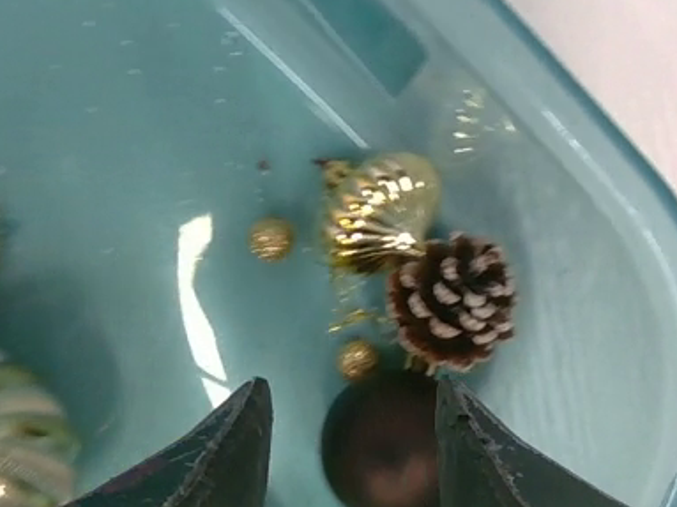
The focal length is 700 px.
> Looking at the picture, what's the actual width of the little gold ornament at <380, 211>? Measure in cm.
3.1 cm.
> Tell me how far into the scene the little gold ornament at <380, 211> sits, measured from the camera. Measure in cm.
19.3 cm.
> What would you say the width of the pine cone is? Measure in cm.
3.5 cm.
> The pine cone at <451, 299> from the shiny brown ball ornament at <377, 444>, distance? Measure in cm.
4.6 cm.
